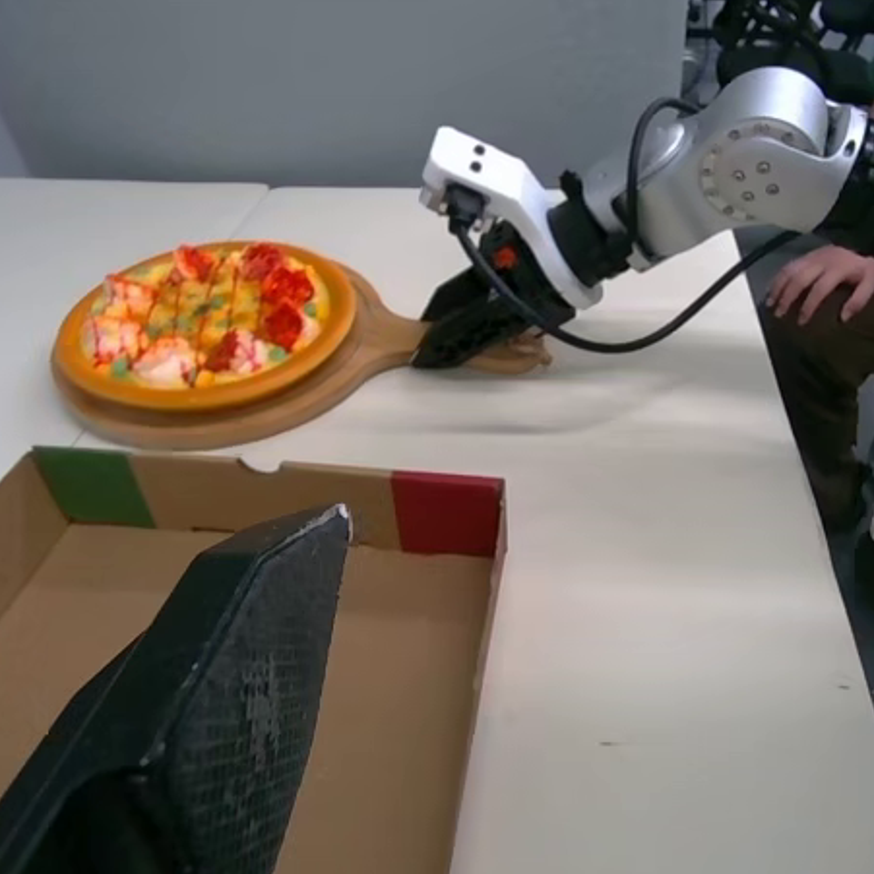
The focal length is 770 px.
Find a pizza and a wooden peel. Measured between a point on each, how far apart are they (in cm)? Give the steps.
Pizza: at (202, 318), depth ≈ 42.3 cm
Wooden peel: at (382, 340), depth ≈ 44.7 cm
Difference in the image plane ≈ 9.6 cm
Depth difference = 44.7 − 42.3 = 2.4 cm
Straight-line distance = √(difference in the image plane² + depth difference²) = √(9.6² + 2.4²) = 9.9 cm
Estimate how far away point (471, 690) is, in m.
0.286
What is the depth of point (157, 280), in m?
0.439
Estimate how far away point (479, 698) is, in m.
0.273
